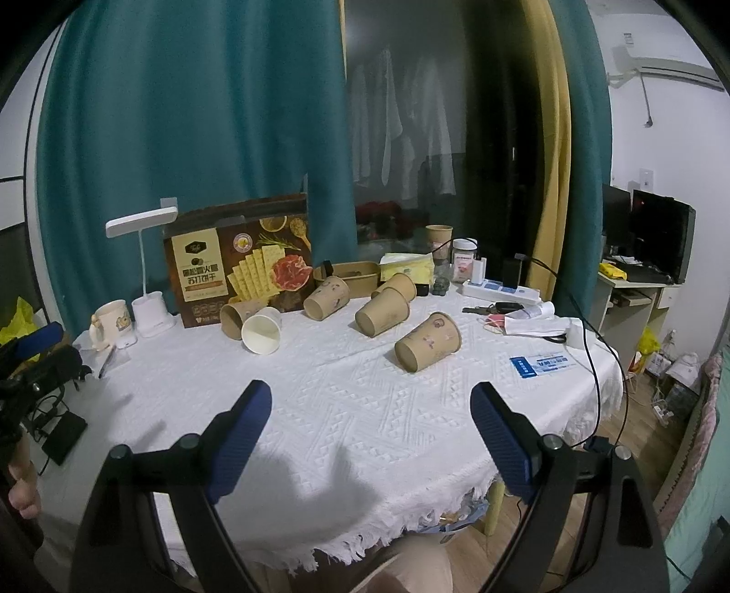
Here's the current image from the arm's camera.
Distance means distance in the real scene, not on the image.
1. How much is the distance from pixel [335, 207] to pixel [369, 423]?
About 20.0 in.
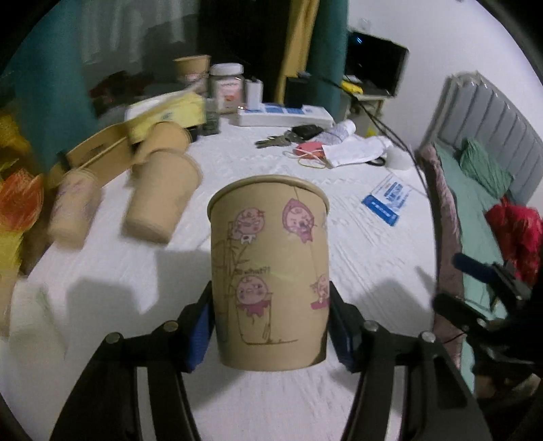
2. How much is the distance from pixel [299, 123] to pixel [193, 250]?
About 12.6 in.
